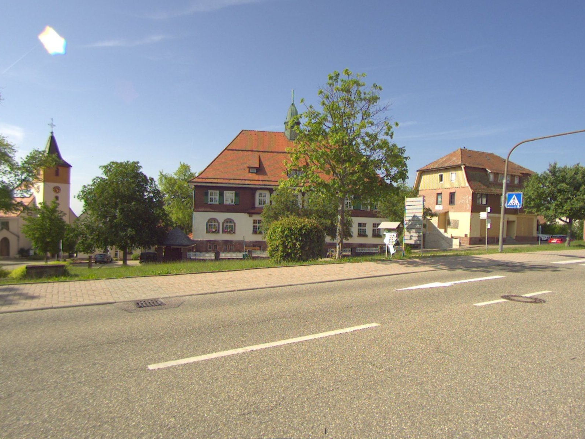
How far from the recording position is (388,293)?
25.4ft

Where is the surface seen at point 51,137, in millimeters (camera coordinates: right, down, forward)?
(-50907, -16635, 74265)

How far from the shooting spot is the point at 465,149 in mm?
57116

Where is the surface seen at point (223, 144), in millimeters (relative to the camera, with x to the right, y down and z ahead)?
(-9965, -10439, 51946)

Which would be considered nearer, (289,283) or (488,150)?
(289,283)

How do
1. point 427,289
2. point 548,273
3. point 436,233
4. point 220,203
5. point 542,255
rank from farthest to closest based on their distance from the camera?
point 436,233 > point 220,203 > point 542,255 > point 548,273 > point 427,289

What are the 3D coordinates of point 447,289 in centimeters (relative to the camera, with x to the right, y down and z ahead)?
(349, 152, 824)

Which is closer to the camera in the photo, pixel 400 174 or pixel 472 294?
pixel 472 294

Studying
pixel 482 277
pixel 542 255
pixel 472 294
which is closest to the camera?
pixel 472 294

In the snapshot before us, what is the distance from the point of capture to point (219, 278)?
881 cm

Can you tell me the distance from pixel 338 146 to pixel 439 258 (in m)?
6.22

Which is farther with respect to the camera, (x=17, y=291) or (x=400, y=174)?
(x=400, y=174)

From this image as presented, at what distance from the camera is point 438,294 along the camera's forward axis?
25.3 feet

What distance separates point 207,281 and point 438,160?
54.3 metres

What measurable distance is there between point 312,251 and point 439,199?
45145 millimetres

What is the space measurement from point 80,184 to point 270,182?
2221cm

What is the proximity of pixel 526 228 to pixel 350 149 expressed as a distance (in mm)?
53441

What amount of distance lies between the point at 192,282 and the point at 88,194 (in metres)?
34.8

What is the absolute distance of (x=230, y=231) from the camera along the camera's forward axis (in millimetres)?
48169

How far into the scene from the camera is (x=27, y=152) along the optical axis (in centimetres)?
3024

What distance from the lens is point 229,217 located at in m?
48.3

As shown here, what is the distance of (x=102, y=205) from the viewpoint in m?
35.6

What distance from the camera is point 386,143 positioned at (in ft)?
40.0
